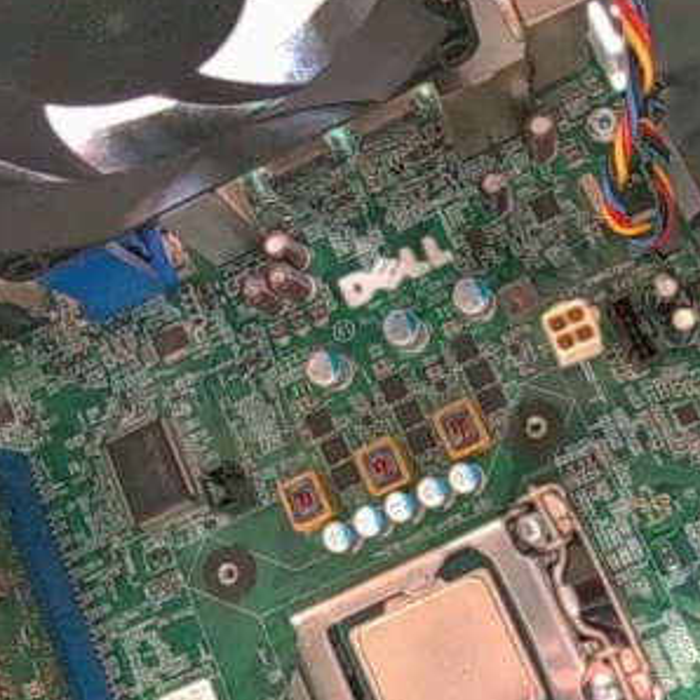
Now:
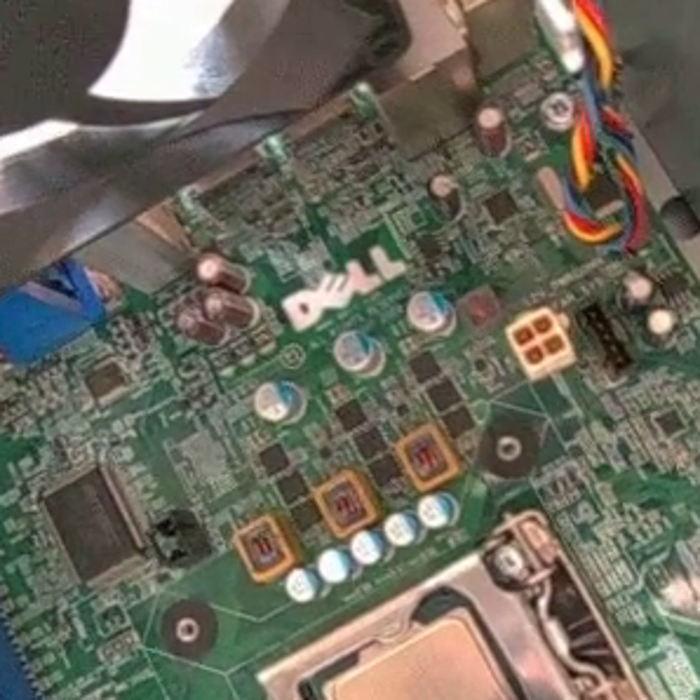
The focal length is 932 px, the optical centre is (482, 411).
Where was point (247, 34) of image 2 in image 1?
[335, 30]
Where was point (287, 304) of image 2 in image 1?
[343, 283]
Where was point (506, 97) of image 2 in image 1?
[556, 109]
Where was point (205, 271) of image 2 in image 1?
[272, 246]
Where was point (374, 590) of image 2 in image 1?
[403, 549]
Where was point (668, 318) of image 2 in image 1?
[691, 316]
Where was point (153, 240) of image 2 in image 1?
[228, 215]
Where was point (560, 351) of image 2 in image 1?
[590, 339]
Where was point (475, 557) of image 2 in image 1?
[498, 524]
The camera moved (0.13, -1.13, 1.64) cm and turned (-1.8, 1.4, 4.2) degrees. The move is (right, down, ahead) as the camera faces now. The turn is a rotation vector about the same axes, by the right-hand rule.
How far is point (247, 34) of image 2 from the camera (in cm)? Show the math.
In image 1: (335, 30)
Lens distortion: small
Without the rotation = (335, 30) rotated by (1.8, -1.4, -4.2) degrees = (280, 6)
Shift in x = 280 - 247 = 33 px
Pixels from centre = 280 - 482 = -202 px
Depth = (focal length * move right - pixels from centre * move ahead) / shift = (932 * 0.13 - (-202) * 1.64) / 33 = (121.16 - (-331.28)) / 33 = 452.44 / 33 = 13.7 cm
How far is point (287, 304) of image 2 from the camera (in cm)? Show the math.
In image 1: (343, 283)
Lens distortion: small
Without the rotation = (343, 283) rotated by (1.8, -1.4, -4.2) degrees = (309, 264)
Shift in y = 264 - 304 = -40 px
Pixels from centre = 264 - 411 = -147 px
Depth = (focal length * move down - pixels from centre * move ahead) / shift = (932 * (-1.13) - (-147) * 1.64) / (-40) = (-1053.16 - (-241.08)) / (-40) = -812.08 / (-40) = 20.3 cm
